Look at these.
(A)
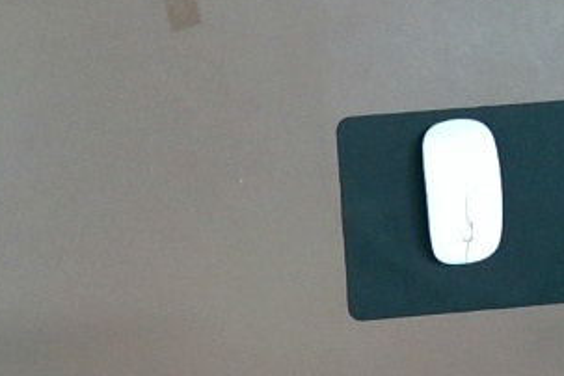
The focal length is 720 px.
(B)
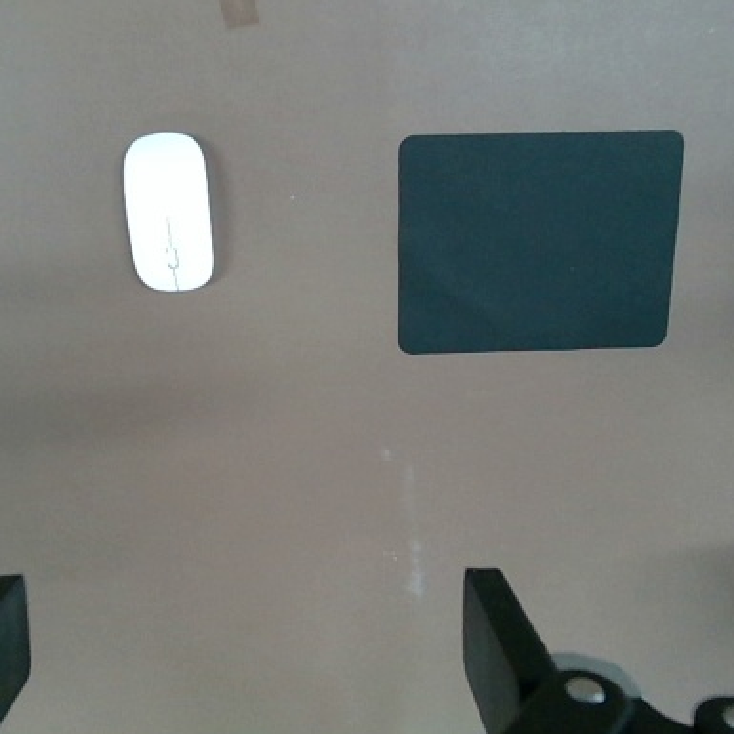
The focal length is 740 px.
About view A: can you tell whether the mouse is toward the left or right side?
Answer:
Right
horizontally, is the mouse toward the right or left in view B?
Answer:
Left
